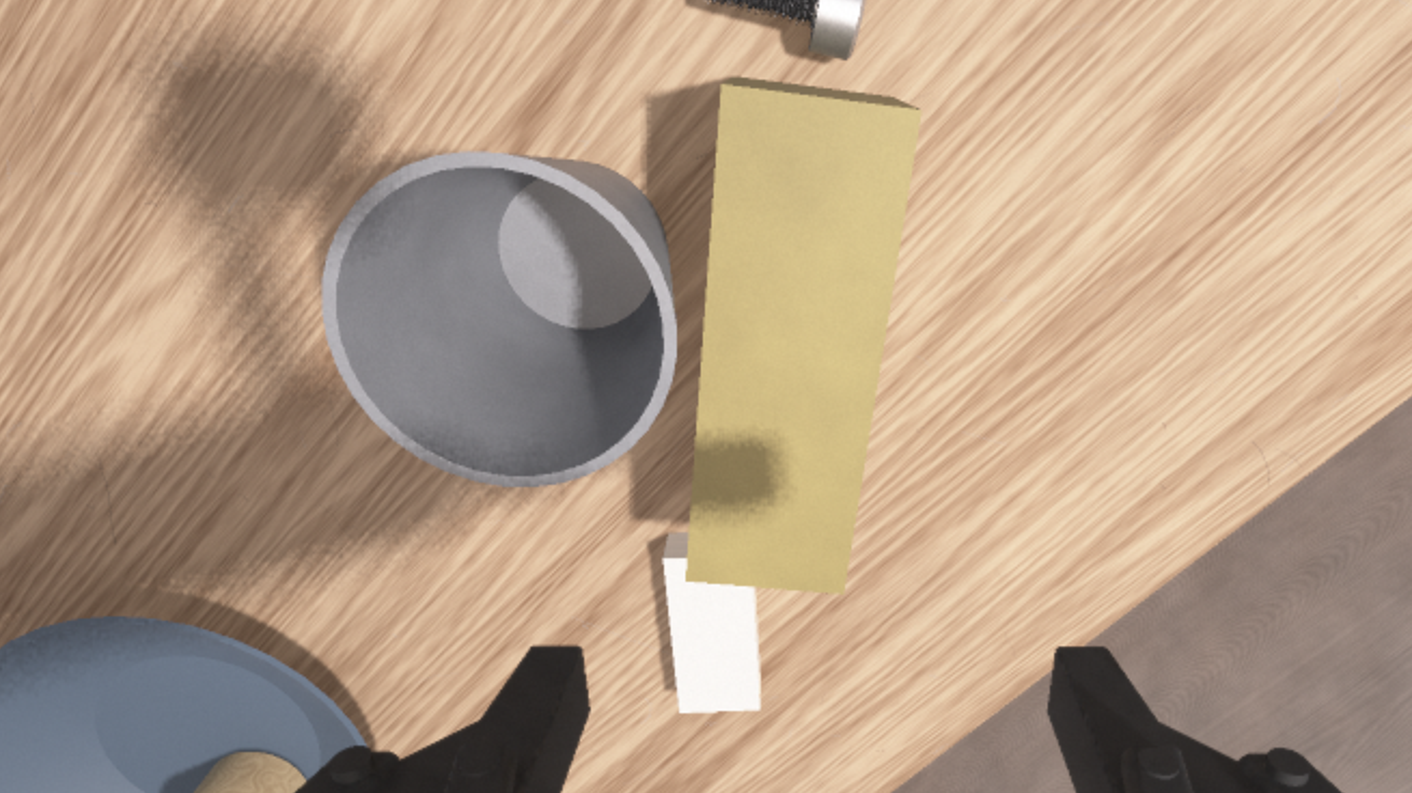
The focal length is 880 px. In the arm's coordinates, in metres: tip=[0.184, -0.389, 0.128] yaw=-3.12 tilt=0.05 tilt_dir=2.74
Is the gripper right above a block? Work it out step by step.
Block: at (794, 328)
Where the gripper would land: (800, 392)
Gap right in the picture ~ -0.002 m
Gap up in the picture ~ 0.018 m
Picture right, in the arm's axes = (cos(yaw), sin(yaw)) = (cos(-3.12), sin(-3.12)) = (-1.000, -0.022)
Picture up, in the arm's axes = (-sin(yaw), cos(yaw)) = (0.022, -1.000)
Move = gap right * picture right + gap up * picture up = -0.002 * (-1.000, -0.022) + 0.018 * (0.022, -1.000) = (0.002, -0.018) m
Target = tip + move = (0.184, -0.389) + (0.002, -0.018) = (0.186, -0.407) m
Length of the move = sqrt(0.002**2 + (-0.018)**2) = 0.018 m
Lined up (within 0.02 m)? 0.018 < 0.02, so yes
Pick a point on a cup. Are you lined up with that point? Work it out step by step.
Cup: at (505, 313)
Where the gripper would land: (800, 392)
Gap right in the picture ~ -0.089 m
Gap up in the picture ~ 0.012 m
Picture right, in the arm's axes = (cos(yaw), sin(yaw)) = (cos(-3.12), sin(-3.12)) = (-1.000, -0.022)
Picture up, in the arm's axes = (-sin(yaw), cos(yaw)) = (0.022, -1.000)
Move = gap right * picture right + gap up * picture up = -0.089 * (-1.000, -0.022) + 0.012 * (0.022, -1.000) = (0.089, -0.010) m
Target = tip + move = (0.184, -0.389) + (0.089, -0.010) = (0.273, -0.399) m
Length of the move = sqrt(0.089**2 + (-0.010)**2) = 0.090 m
Lined up (within 0.02 m)? 0.090 >= 0.02, so no
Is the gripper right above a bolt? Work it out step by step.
Bolt: at (818, 3)
Where the gripper would land: (800, 392)
Gap right in the picture ~ 0.006 m
Gap up in the picture ~ 0.096 m
Picture right, in the arm's axes = (cos(yaw), sin(yaw)) = (cos(-3.12), sin(-3.12)) = (-1.000, -0.022)
Picture up, in the arm's axes = (-sin(yaw), cos(yaw)) = (0.022, -1.000)
Move = gap right * picture right + gap up * picture up = 0.006 * (-1.000, -0.022) + 0.096 * (0.022, -1.000) = (-0.004, -0.096) m
Target = tip + move = (0.184, -0.389) + (-0.004, -0.096) = (0.180, -0.485) m
Length of the move = sqrt((-0.004)**2 + (-0.096)**2) = 0.096 m
Lined up (within 0.02 m)? 0.096 >= 0.02, so no
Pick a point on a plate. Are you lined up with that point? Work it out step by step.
Plate: at (126, 738)
Where the gripper would land: (800, 392)
Gap right in the picture ~ -0.266 m
Gap up in the picture ~ -0.160 m
Picture right, in the arm's axes = (cos(yaw), sin(yaw)) = (cos(-3.12), sin(-3.12)) = (-1.000, -0.022)
Picture up, in the arm's axes = (-sin(yaw), cos(yaw)) = (0.022, -1.000)
Move = gap right * picture right + gap up * picture up = -0.266 * (-1.000, -0.022) + (-0.160) * (0.022, -1.000) = (0.262, 0.166) m
Target = tip + move = (0.184, -0.389) + (0.262, 0.166) = (0.446, -0.223) m
Length of the move = sqrt(0.262**2 + 0.166**2) = 0.310 m
Lined up (within 0.02 m)? 0.310 >= 0.02, so no
